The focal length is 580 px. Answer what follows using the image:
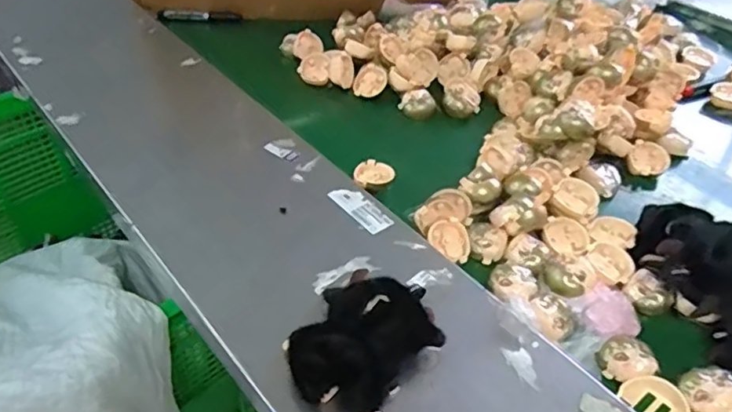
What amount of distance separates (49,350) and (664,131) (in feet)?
2.715

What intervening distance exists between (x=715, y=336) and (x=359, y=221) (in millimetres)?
359

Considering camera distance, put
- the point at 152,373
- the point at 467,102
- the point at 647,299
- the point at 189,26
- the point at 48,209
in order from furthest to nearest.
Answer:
the point at 48,209 > the point at 189,26 > the point at 467,102 > the point at 152,373 > the point at 647,299

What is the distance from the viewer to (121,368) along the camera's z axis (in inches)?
25.33

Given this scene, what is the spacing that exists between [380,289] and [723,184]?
495 millimetres

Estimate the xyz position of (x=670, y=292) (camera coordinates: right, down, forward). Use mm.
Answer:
(299, 86, 600)

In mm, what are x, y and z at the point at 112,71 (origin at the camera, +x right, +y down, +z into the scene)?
(-386, -205, 864)

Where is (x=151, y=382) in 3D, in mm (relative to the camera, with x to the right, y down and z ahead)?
(-261, 215, 680)

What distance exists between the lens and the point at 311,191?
2.160ft

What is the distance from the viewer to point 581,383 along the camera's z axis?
0.506 metres

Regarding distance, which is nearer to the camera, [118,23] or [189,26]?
[118,23]

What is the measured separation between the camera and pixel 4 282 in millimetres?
925

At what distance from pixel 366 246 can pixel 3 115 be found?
81.6 cm

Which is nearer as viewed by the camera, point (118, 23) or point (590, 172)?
point (590, 172)

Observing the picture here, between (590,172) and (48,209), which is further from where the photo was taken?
(48,209)

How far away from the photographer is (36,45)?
85.3cm

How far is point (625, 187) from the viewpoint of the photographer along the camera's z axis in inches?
30.12

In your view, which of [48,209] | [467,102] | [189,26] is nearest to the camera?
[467,102]

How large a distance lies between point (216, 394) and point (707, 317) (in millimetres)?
711

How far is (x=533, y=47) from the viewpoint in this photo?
2.865 ft

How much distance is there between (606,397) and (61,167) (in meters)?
1.091

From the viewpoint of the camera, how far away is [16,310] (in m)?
0.841

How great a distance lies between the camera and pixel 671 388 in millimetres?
528
